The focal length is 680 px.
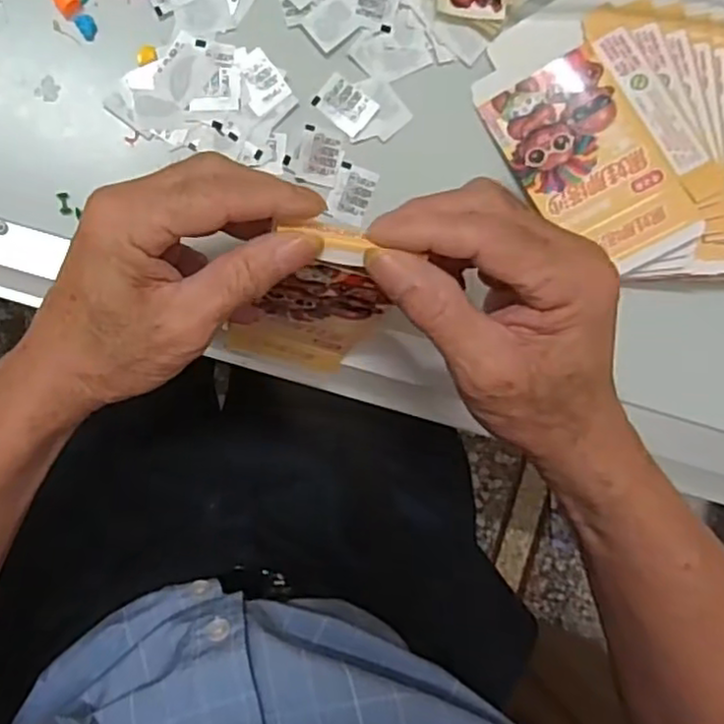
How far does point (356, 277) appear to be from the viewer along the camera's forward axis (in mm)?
306

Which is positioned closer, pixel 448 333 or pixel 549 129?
pixel 448 333

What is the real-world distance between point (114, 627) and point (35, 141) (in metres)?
0.275

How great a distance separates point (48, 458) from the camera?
29.0cm

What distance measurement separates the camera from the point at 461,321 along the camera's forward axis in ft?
0.936

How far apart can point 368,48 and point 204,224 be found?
0.620 feet

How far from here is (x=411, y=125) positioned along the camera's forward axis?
395 mm

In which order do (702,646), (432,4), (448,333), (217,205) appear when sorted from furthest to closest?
(432,4) > (702,646) > (448,333) > (217,205)

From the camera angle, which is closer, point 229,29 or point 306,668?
point 306,668

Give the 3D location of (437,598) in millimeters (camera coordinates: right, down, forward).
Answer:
(43, 161, 516)

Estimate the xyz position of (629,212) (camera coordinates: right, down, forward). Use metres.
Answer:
(0.136, -0.083, 0.404)

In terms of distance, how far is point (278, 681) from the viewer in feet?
0.993

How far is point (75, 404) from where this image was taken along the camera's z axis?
271 mm

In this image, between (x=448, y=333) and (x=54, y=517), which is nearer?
(x=448, y=333)

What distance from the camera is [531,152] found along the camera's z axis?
0.404 m

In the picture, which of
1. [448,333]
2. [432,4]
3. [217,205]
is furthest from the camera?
[432,4]

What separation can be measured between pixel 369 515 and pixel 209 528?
4.34 inches

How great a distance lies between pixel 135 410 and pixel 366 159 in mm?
234

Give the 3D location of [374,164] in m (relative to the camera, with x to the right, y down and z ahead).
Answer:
(0.003, -0.113, 0.391)

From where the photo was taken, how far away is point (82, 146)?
1.134ft

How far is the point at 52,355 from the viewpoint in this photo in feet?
0.862

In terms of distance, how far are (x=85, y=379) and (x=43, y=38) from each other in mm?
207

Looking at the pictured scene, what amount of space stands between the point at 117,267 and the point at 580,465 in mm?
208
